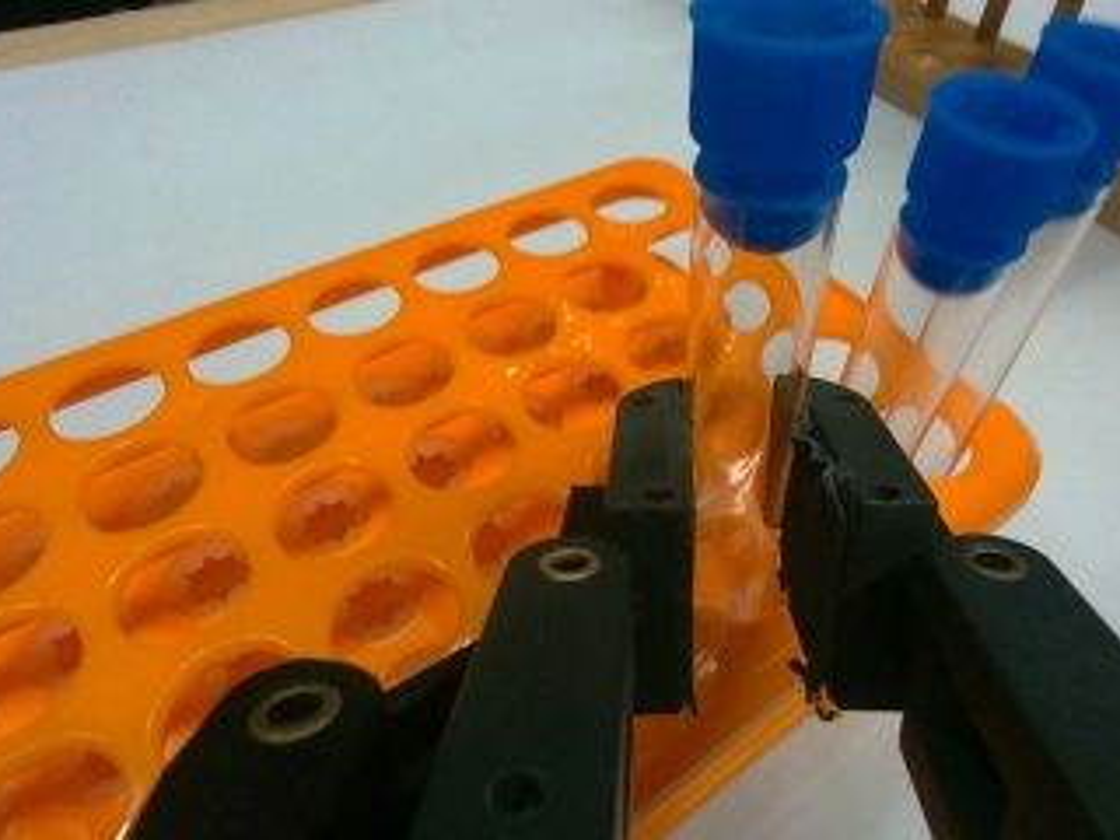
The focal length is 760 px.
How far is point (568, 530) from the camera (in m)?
0.086
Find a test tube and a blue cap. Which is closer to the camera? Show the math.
Test tube: pixel (1006, 131), depth: about 7.5 cm
Blue cap: pixel (785, 54), depth: about 4.9 cm
Compare the depths: 4.9 < 7.5
Answer: blue cap
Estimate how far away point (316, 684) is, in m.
0.060
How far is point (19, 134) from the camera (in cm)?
27.7
